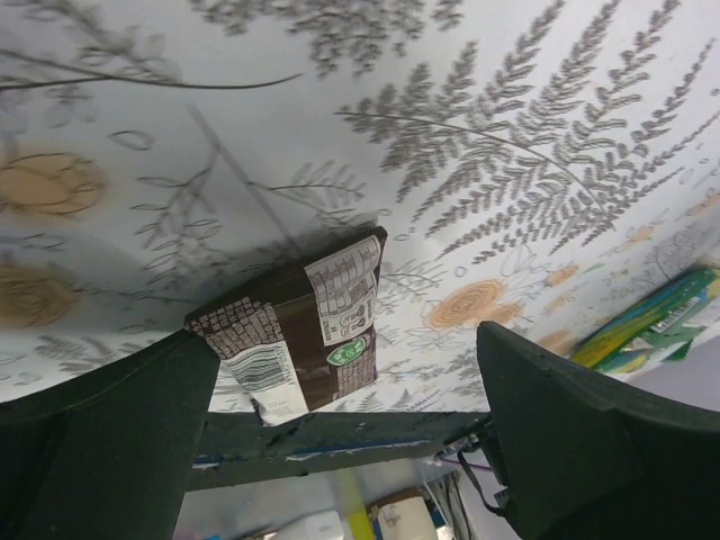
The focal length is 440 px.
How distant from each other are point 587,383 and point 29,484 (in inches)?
3.85

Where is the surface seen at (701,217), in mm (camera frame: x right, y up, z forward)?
(186, 30, 232)

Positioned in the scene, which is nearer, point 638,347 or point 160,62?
point 160,62

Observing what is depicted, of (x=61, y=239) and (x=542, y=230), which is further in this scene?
(x=542, y=230)

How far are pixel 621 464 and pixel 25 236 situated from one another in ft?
0.405

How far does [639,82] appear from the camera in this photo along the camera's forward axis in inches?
4.98

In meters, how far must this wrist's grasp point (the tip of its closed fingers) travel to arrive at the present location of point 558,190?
0.091

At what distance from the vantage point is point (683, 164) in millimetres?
176

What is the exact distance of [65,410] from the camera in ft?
0.232

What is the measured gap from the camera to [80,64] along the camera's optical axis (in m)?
0.073

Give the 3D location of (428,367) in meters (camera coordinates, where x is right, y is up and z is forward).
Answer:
(0.047, -0.057, 0.270)

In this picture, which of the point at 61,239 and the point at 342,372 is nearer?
the point at 61,239

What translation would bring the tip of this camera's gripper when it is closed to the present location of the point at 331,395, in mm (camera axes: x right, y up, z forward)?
(-7, -34, 39)

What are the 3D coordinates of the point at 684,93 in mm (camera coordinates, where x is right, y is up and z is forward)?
(106, 57, 139)

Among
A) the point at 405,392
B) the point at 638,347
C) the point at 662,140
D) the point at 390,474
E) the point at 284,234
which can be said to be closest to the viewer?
the point at 284,234

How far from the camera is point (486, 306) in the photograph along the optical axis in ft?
0.737

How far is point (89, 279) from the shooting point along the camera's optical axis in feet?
0.372

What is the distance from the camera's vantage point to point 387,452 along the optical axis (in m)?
0.452

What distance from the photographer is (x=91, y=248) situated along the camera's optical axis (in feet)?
0.345

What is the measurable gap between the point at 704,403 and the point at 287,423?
715 mm

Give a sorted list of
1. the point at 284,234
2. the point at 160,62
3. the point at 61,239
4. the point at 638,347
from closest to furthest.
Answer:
the point at 160,62
the point at 61,239
the point at 284,234
the point at 638,347

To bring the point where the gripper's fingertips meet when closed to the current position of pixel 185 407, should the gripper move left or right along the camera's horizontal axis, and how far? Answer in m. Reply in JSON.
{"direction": "left", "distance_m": 0.043}

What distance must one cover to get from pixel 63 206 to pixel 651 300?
1.173 ft

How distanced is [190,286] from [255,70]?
0.226 ft

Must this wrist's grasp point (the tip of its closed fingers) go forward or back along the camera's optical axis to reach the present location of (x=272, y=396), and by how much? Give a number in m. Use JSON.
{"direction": "forward", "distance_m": 0.020}

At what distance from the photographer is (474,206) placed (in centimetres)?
14.8
